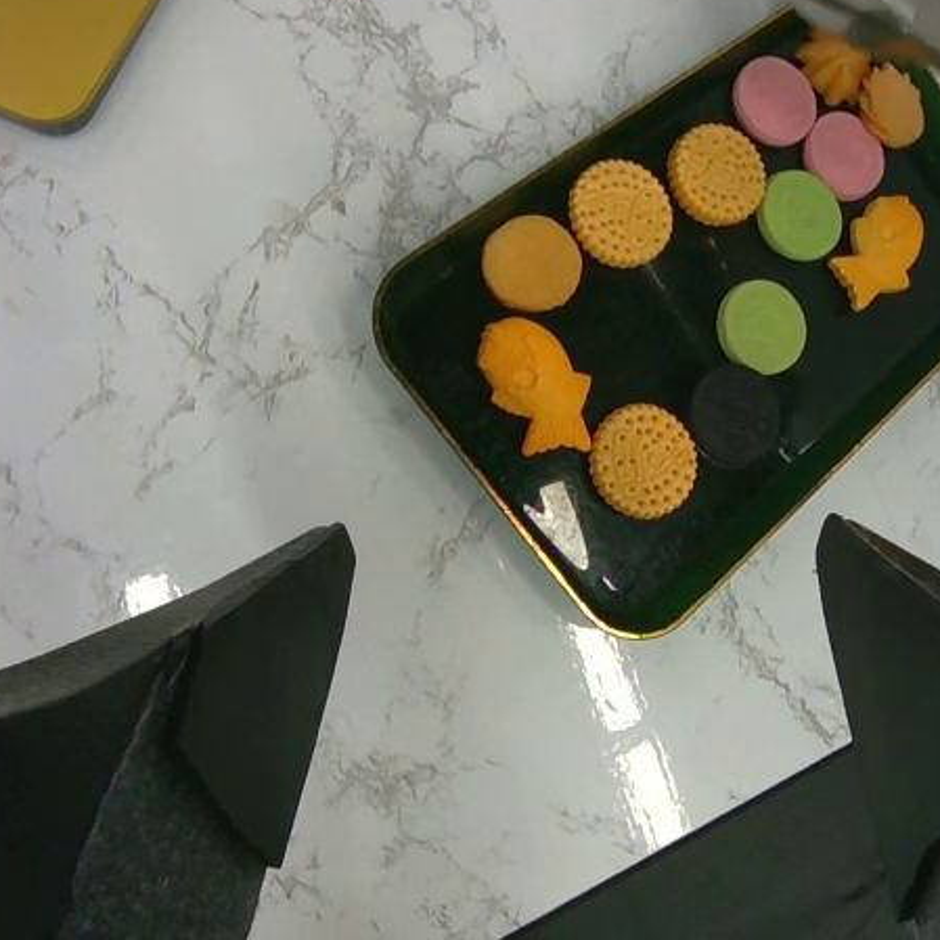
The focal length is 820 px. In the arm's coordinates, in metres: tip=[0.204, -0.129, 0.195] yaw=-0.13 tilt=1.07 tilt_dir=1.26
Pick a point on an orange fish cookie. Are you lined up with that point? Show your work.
Orange fish cookie: at (532, 379)
Spot straight below the gripper: (437, 561)
Error right in the picture ≈ 0.033 m
Error up in the picture ≈ 0.072 m
Picture right, in the arm's axes = (cos(yaw), sin(yaw)) = (cos(-0.13), sin(-0.13)) = (0.992, -0.130)
Picture up, in the arm's axes = (-sin(yaw), cos(yaw)) = (0.130, 0.992)
Move = error right × picture right + error up × picture up = 0.033 × (0.992, -0.130) + 0.072 × (0.130, 0.992) = (0.042, 0.067) m
Goal = tip + move = (0.204, -0.129) + (0.042, 0.067) = (0.246, -0.062) m
Length of the move = √(0.042² + 0.067²) = 0.079 m
Lined up (within 0.02 m)? 0.079 ≥ 0.02, so no
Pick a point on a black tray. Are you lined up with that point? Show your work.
Black tray: at (635, 327)
Spot straight below the gripper: (437, 561)
Error right in the picture ≈ 0.082 m
Error up in the picture ≈ 0.103 m
Picture right, in the arm's axes = (cos(yaw), sin(yaw)) = (cos(-0.13), sin(-0.13)) = (0.992, -0.130)
Picture up, in the arm's axes = (-sin(yaw), cos(yaw)) = (0.130, 0.992)
Move = error right × picture right + error up × picture up = 0.082 × (0.992, -0.130) + 0.103 × (0.130, 0.992) = (0.095, 0.092) m
Goal = tip + move = (0.204, -0.129) + (0.095, 0.092) = (0.299, -0.037) m
Length of the move = √(0.095² + 0.092²) = 0.132 m
Lined up (within 0.02 m)? 0.132 ≥ 0.02, so no
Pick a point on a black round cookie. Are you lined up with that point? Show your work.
Black round cookie: at (733, 407)
Spot straight below the gripper: (437, 561)
Error right in the picture ≈ 0.124 m
Error up in the picture ≈ 0.068 m
Picture right, in the arm's axes = (cos(yaw), sin(yaw)) = (cos(-0.13), sin(-0.13)) = (0.992, -0.130)
Picture up, in the arm's axes = (-sin(yaw), cos(yaw)) = (0.130, 0.992)
Move = error right × picture right + error up × picture up = 0.124 × (0.992, -0.130) + 0.068 × (0.130, 0.992) = (0.132, 0.051) m
Goal = tip + move = (0.204, -0.129) + (0.132, 0.051) = (0.336, -0.078) m
Length of the move = √(0.132² + 0.051²) = 0.142 m
Lined up (within 0.02 m)? 0.142 ≥ 0.02, so no
